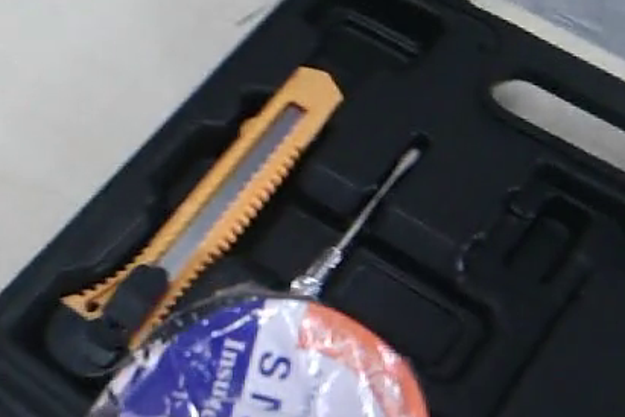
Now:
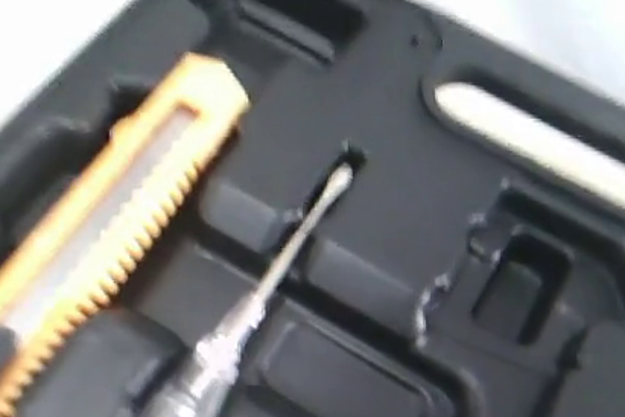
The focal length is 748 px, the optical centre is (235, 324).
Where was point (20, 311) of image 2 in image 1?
[171, 257]
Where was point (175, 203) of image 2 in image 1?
[282, 177]
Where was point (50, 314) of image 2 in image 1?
[191, 259]
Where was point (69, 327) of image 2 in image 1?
[203, 268]
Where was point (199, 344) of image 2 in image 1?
[293, 282]
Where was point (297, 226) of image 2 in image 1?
[372, 195]
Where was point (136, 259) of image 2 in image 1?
[251, 219]
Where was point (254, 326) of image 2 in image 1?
[334, 267]
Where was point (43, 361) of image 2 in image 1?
[184, 290]
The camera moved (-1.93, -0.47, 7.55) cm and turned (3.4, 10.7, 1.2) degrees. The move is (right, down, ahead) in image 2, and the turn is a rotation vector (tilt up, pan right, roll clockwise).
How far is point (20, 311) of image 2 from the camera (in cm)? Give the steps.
Same point in image 1: (171, 257)
Lens distortion: small
With the camera's turn undone = (171, 257) rotated by (-3.4, -10.7, -1.2) degrees = (26, 303)
Shift in y = 303 - 311 = -8 px, too small to triangulate
Depth ~ 18.1 cm
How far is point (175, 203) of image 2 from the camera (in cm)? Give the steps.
Same point in image 1: (282, 177)
Lens distortion: small
With the camera's turn undone = (282, 177) rotated by (-3.4, -10.7, -1.2) degrees = (139, 223)
Shift in x = 139 - 175 = -36 px
Pixels from centre = 139 - 235 = -96 px
Depth = (focal length * move right - pixels from centre * move ahead) / shift = (748 * (-1.93) - (-96) * 7.55) / (-36) = (-1443.64 - (-724.8)) / (-36) = -718.84 / (-36) = 20.0 cm
